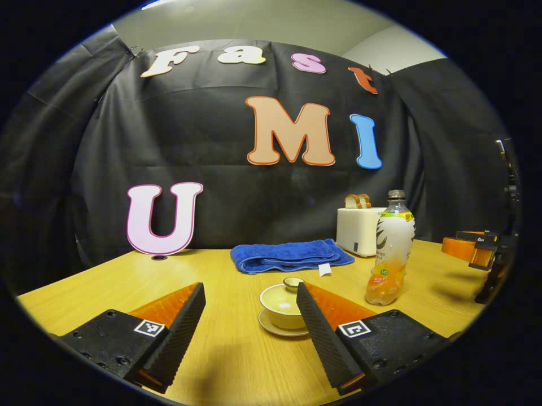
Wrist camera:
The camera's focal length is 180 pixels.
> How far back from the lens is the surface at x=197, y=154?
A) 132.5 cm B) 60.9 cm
B)
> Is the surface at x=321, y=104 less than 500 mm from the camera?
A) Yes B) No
B)
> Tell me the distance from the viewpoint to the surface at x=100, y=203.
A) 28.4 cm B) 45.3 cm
B)
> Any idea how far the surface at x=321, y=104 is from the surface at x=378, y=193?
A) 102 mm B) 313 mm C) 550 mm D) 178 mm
C)
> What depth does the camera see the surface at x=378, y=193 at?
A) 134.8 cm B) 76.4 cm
B)
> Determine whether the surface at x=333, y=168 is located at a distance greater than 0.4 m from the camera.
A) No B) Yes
B)
